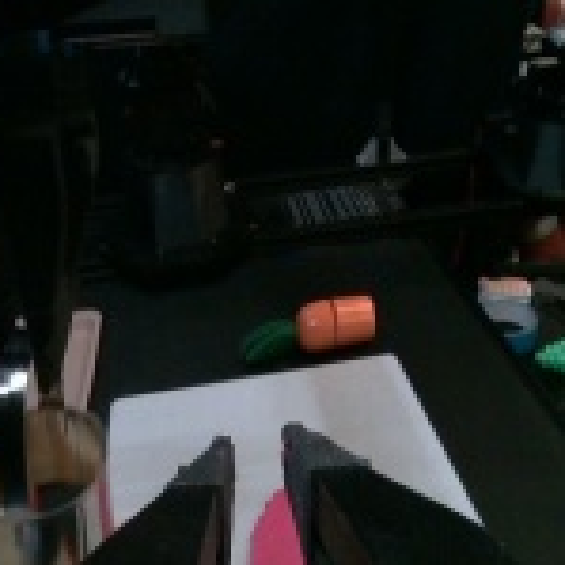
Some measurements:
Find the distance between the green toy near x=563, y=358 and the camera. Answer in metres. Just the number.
0.878

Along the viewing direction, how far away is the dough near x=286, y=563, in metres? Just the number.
0.350

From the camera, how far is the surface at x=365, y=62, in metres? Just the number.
0.835

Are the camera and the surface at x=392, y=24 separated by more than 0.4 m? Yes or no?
Yes.

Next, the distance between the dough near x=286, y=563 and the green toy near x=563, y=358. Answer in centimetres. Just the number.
66.8

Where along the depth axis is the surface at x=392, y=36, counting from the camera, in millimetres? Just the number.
810

